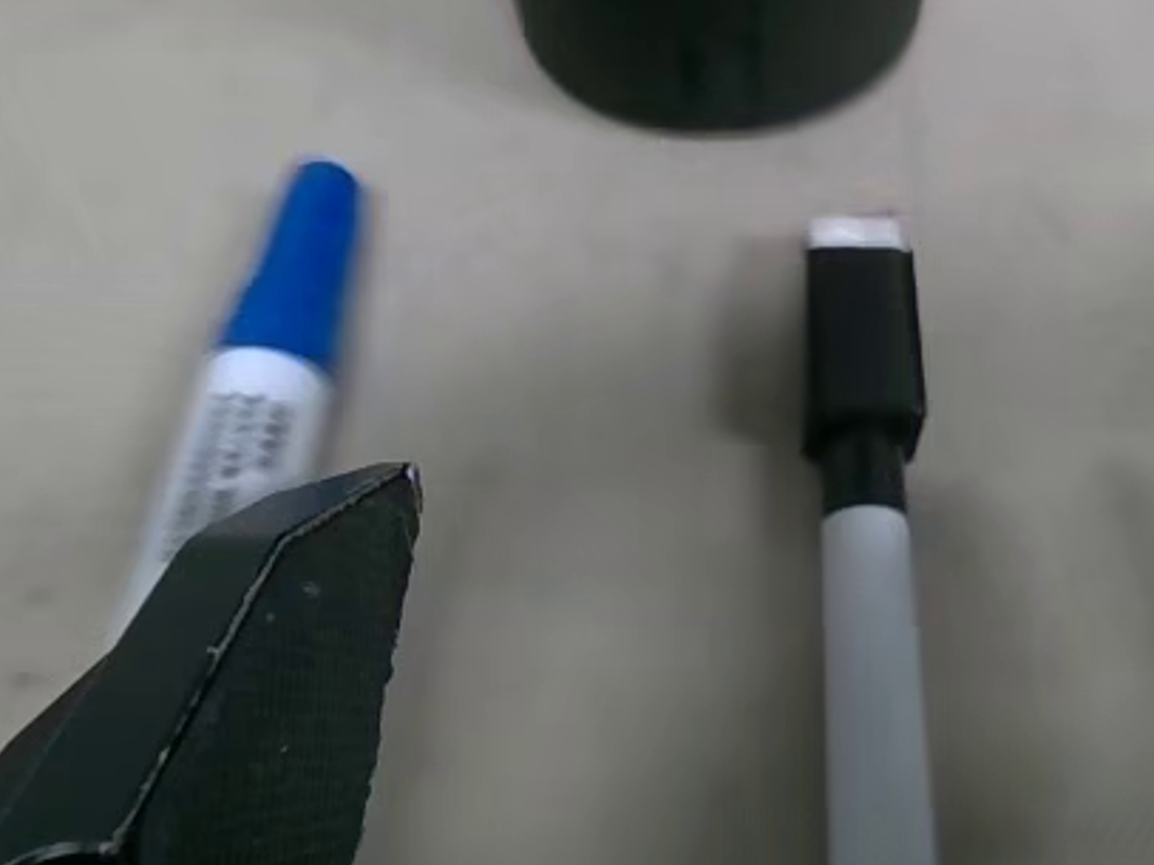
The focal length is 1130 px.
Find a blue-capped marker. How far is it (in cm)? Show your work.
Pixel: (256, 429)
Edges: (198, 395), (322, 443)
Size in the image = √((322 − 198)² + (443 − 395)²) = 133 px
Physical size ≈ 1.4 cm
Depth = focal length × physical size / size in the image = 1130 × 1.4 / 133 = 11.9 cm
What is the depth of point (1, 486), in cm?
12.1
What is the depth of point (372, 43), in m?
0.166
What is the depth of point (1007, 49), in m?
0.164
